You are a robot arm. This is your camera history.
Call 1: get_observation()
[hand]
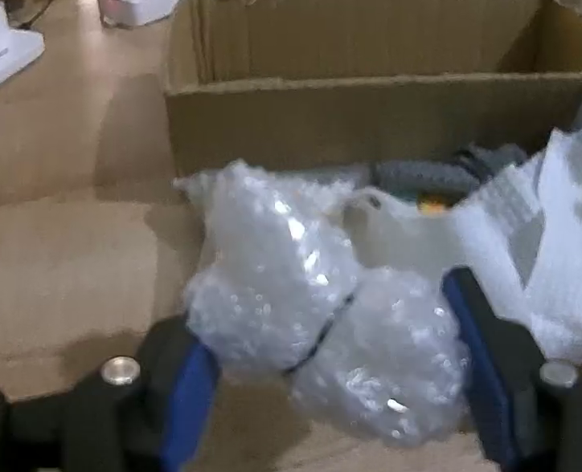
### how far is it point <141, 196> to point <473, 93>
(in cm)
Roughly 17.1cm.

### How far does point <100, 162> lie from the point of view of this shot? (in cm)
26.7cm from the camera.

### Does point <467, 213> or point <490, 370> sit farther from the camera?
It's point <467, 213>.

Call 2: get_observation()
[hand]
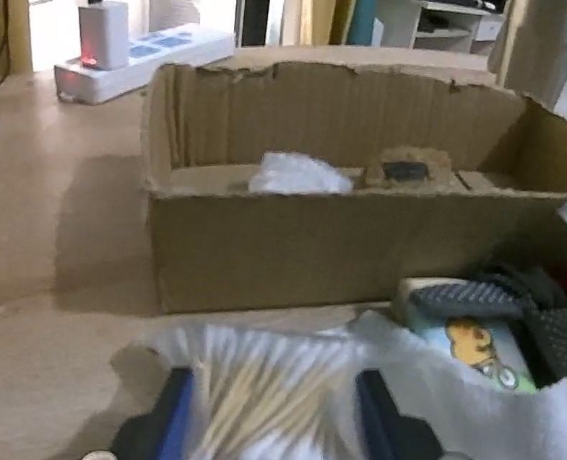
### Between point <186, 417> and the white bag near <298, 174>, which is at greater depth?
The white bag near <298, 174> is the more distant one.

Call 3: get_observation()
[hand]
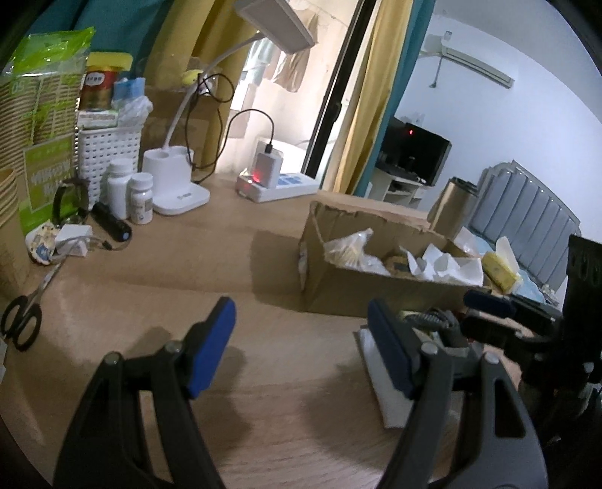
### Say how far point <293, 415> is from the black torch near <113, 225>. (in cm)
approx 26.7cm

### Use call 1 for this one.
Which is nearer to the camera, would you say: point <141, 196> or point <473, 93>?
Point <473, 93> is the nearer one.

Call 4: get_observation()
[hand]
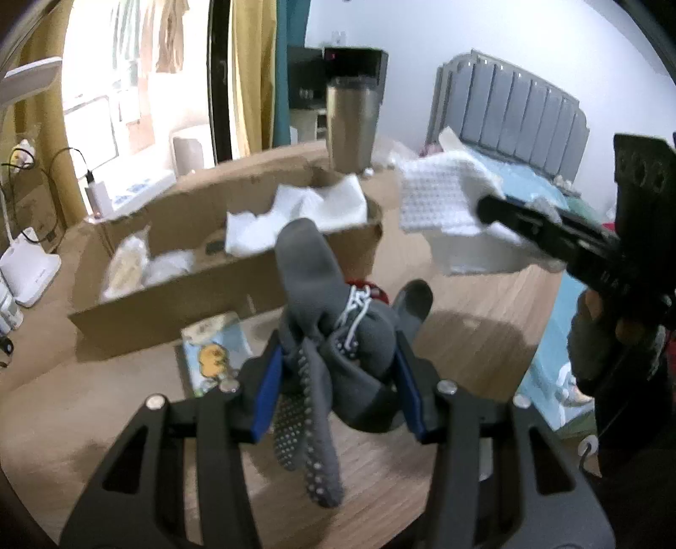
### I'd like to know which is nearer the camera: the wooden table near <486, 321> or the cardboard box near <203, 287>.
The cardboard box is in front.

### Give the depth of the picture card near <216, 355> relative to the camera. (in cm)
Roughly 14.7cm from the viewpoint.

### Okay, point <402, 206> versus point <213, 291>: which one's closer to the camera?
Pretty sure it's point <402, 206>.

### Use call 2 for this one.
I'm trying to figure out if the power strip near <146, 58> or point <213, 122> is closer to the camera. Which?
Point <213, 122> is nearer the lens.

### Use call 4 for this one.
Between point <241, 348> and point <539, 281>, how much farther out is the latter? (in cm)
Roughly 9.6cm.

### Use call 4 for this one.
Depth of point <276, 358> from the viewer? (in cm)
Depth: 9.7cm.

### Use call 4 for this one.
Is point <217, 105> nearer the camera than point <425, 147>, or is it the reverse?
That would be point <217, 105>.

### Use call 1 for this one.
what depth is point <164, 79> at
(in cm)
The depth is 20.3cm.

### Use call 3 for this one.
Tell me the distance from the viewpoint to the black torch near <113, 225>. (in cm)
Its depth is about 20.5cm.

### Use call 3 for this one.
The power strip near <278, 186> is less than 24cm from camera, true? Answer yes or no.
No

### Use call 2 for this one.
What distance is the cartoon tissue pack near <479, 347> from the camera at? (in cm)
Looks like 15.4cm.

